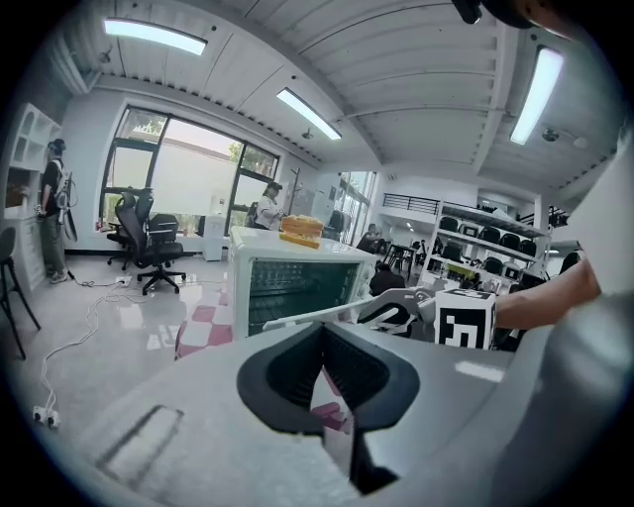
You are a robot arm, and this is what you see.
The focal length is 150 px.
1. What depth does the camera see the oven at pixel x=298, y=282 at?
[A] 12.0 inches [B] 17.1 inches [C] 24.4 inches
C
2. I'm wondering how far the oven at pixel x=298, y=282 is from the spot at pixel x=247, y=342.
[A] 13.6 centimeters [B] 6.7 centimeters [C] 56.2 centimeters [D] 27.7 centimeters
C
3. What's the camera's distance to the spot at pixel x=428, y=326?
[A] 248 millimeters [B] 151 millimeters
B
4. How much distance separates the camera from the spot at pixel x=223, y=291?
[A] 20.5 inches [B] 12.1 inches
A
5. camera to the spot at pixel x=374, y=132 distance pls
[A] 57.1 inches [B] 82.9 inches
B
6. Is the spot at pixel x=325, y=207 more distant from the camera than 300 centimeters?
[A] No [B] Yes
B
